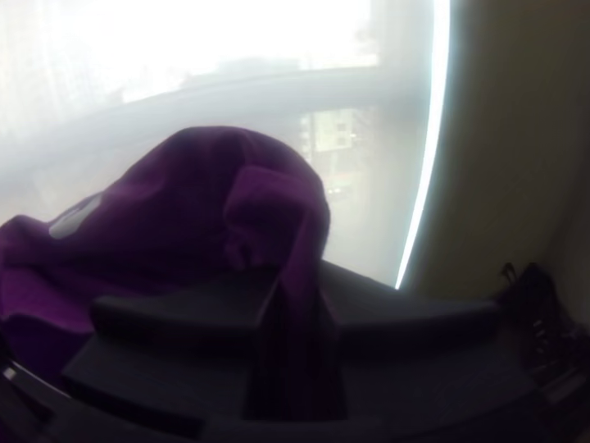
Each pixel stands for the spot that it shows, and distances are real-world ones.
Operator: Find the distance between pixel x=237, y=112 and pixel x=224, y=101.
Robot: I'd say 0.9 inches.
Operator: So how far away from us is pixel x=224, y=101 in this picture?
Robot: Depth: 13.2 inches.
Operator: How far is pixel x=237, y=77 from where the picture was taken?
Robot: Its depth is about 12.5 inches.
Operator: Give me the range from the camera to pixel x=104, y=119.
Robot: Roughly 12.0 inches.
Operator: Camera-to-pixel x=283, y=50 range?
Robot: 12.1 inches, roughly.
